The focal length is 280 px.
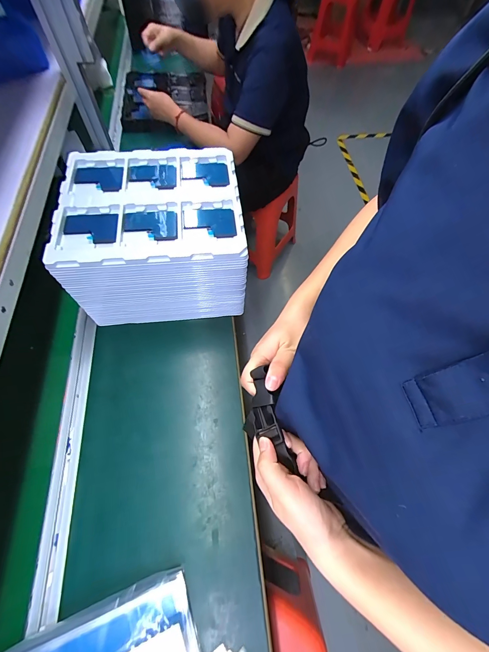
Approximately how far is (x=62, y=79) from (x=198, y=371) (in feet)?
2.504

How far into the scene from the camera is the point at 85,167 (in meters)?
0.560

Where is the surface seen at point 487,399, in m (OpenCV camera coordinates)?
(0.120, 0.036, 0.141)

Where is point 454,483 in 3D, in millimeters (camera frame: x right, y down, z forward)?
(108, 81, 146)

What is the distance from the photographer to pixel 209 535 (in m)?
0.459

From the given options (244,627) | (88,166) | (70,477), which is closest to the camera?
(244,627)

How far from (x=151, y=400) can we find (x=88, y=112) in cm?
77.5

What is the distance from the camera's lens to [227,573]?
440mm

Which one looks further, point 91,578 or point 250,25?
point 250,25

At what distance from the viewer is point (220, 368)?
23.15 inches

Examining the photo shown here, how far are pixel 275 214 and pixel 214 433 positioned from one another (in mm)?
1048

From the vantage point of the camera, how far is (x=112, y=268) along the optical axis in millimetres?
464

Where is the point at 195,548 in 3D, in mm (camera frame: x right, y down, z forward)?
(-78, 351, 448)

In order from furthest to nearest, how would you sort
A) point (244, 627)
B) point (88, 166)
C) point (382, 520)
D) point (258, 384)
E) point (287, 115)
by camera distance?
point (287, 115) → point (88, 166) → point (244, 627) → point (258, 384) → point (382, 520)

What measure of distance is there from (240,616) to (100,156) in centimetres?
82.7

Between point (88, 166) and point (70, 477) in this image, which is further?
point (88, 166)

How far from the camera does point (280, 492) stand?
0.836ft

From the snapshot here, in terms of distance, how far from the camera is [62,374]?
651 mm

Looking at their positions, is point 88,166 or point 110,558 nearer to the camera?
point 110,558

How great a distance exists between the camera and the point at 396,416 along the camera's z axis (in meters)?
0.176

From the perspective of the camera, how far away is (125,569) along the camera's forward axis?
421mm

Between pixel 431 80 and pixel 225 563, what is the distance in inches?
24.11

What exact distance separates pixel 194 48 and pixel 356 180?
3.888 ft
